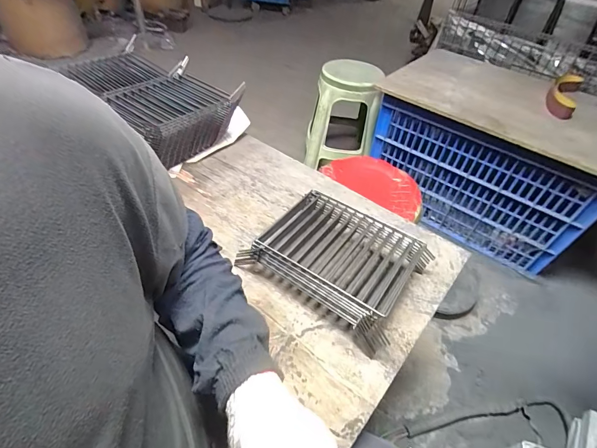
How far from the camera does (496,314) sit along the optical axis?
1.20 m

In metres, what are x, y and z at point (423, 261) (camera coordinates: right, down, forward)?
(0.234, 0.070, 0.631)

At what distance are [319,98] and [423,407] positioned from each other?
4.075 ft

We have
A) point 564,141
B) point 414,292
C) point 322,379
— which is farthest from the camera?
point 564,141

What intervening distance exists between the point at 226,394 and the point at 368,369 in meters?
0.26

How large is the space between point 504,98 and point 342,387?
4.330 feet

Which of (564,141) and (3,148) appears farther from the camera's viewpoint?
(564,141)

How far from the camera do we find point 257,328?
37.1cm

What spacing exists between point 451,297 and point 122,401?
3.800 feet

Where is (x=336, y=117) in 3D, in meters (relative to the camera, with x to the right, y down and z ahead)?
(0.212, -0.594, 1.892)

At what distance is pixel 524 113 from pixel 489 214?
378 mm

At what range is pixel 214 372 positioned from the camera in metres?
0.34

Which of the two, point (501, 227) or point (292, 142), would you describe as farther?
point (292, 142)

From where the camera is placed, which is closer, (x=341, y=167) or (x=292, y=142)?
(x=341, y=167)

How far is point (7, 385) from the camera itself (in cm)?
18.1

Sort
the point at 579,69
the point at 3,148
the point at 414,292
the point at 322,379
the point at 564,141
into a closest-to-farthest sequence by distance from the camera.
the point at 3,148 < the point at 322,379 < the point at 414,292 < the point at 564,141 < the point at 579,69

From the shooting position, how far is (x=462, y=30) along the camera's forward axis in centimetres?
206.4

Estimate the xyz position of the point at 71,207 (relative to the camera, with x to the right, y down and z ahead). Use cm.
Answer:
(-14.4, -1.1, 21.4)

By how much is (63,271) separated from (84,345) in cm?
4.9

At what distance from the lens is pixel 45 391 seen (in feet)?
0.64

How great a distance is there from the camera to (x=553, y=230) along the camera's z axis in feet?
3.94

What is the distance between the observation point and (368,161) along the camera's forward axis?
3.689ft

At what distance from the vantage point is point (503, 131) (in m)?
1.12
